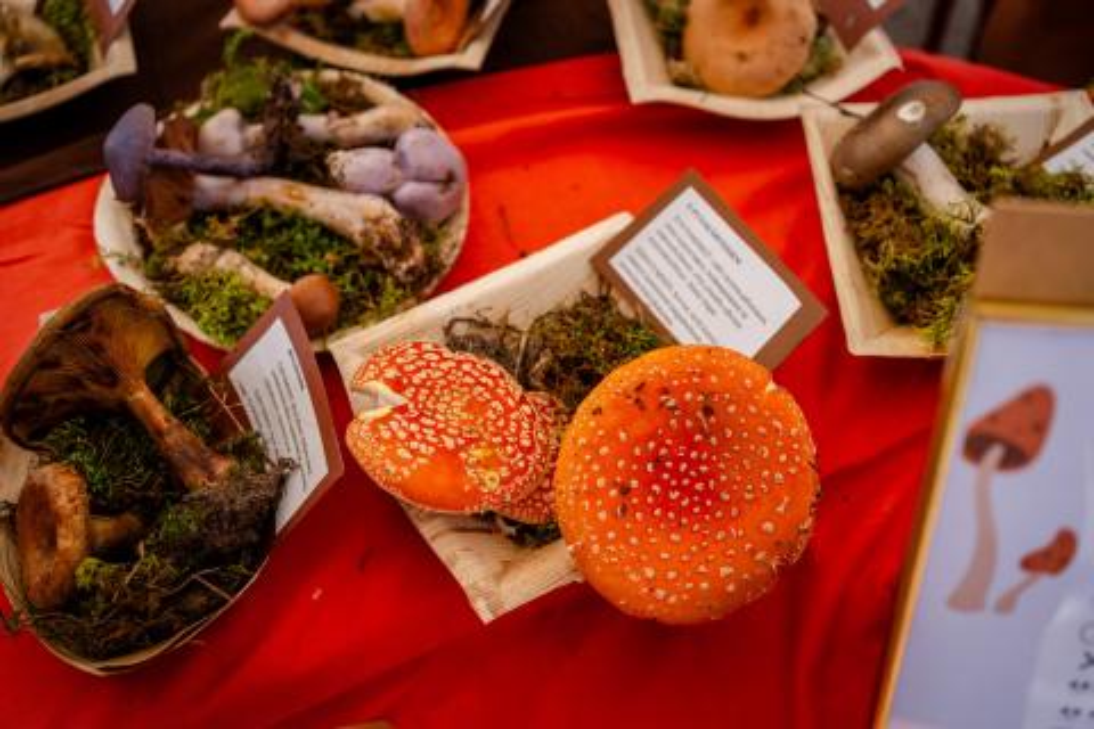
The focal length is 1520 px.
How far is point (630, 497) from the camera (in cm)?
68.3
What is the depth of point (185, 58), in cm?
103.4
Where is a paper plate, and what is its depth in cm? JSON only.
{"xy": [131, 249], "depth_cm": 88.8}
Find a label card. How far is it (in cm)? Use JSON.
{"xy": [288, 404], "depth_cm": 76.5}
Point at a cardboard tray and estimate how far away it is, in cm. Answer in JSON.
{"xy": [513, 304], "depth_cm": 83.7}
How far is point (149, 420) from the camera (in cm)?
76.8
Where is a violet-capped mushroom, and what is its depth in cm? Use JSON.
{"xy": [144, 156], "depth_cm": 85.7}
